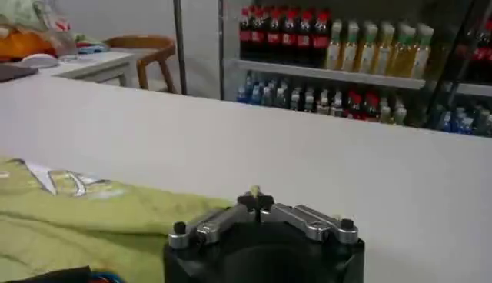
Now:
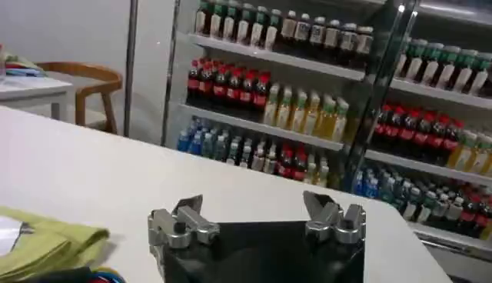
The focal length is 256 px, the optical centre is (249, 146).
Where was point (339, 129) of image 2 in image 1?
[420, 63]
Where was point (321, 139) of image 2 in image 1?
[397, 78]
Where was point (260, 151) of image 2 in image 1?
[324, 100]
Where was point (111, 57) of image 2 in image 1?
[161, 24]
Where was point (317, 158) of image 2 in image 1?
[391, 101]
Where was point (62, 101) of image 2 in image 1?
[127, 73]
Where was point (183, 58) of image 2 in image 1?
[232, 9]
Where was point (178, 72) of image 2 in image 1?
[229, 26]
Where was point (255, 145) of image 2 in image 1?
[318, 94]
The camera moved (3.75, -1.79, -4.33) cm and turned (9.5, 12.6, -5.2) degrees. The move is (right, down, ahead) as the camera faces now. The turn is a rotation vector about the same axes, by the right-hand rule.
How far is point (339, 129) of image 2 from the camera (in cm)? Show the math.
Same point in image 1: (420, 63)
Lens distortion: small
Corrected for the turn = (420, 63) rotated by (-9.5, -12.6, 5.2) degrees = (348, 125)
Shift in x = 348 - 339 = 9 px, too small to triangulate
Depth by eye: about 129.9 cm
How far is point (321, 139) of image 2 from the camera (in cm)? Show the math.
Same point in image 1: (397, 78)
Lens distortion: small
Corrected for the turn = (397, 78) rotated by (-9.5, -12.6, 5.2) degrees = (330, 136)
Shift in x = 330 - 321 = 9 px, too small to triangulate
Depth by eye: about 130.1 cm
